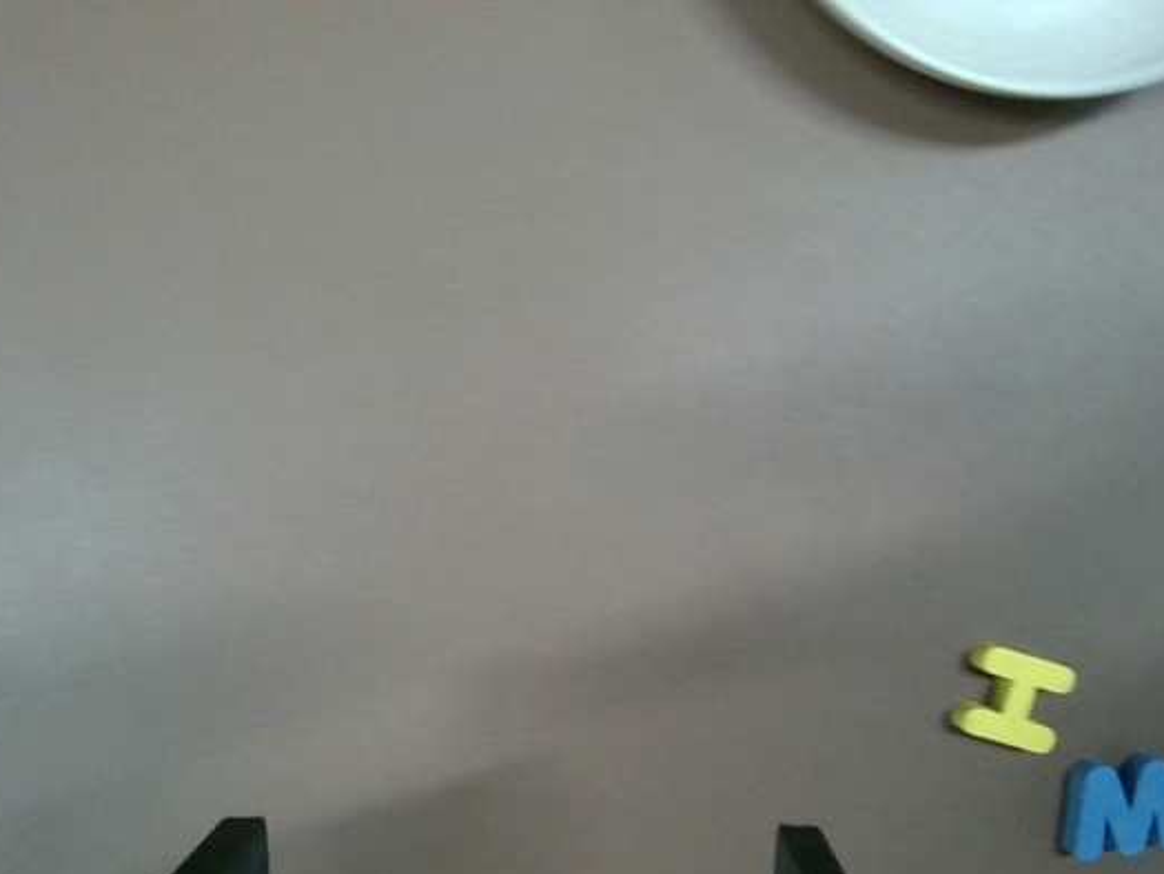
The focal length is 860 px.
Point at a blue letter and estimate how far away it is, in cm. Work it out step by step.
Position in the image: (1125, 810)
Endpoints: (1116, 771), (1125, 855)
Apparent size = sqrt((1125 - 1116)**2 + (855 - 771)**2) = 84 px
True size ~ 2.9 cm
Distance from the camera = focal length * true size / apparent size = 860 * 2.9 / 84 = 29.7 cm
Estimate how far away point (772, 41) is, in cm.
26.1
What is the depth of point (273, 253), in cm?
25.1
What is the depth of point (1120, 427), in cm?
28.0
